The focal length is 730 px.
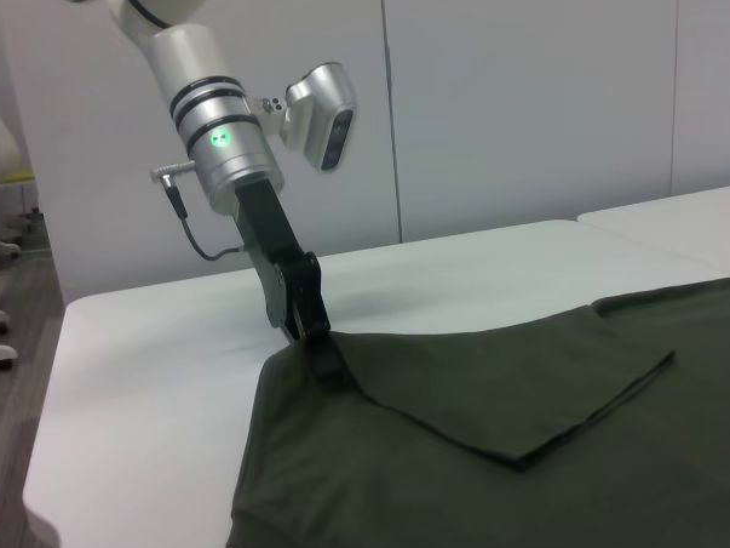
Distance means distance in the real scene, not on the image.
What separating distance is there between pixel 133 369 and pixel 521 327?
0.306 m

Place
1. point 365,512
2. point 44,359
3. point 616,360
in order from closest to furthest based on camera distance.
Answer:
point 365,512 → point 616,360 → point 44,359

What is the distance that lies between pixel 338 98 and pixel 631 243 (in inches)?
15.62

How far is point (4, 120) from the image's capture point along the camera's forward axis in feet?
9.347

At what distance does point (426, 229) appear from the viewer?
3.062 feet

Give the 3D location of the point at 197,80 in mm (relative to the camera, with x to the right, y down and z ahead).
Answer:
(-121, -140, 536)

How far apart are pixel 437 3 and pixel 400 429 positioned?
58.8 centimetres

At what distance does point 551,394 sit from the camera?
47.2cm

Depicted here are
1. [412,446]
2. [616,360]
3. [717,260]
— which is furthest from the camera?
[717,260]

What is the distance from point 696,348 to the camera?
0.518 metres

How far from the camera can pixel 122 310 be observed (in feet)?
2.348

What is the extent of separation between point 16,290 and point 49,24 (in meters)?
2.351

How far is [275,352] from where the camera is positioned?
1.923 ft

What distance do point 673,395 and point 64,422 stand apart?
0.398m

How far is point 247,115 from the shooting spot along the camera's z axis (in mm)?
543

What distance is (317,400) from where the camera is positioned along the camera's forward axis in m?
0.487

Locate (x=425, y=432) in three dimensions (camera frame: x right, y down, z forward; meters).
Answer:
(0.037, 0.095, 0.442)

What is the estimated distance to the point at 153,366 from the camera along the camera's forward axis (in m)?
0.580

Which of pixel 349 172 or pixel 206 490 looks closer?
pixel 206 490

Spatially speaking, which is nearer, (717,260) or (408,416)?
(408,416)

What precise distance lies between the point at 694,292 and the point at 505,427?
0.907 ft

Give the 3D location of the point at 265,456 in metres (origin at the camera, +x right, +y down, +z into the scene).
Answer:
(-0.057, 0.105, 0.425)

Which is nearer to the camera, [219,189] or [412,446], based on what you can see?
[412,446]
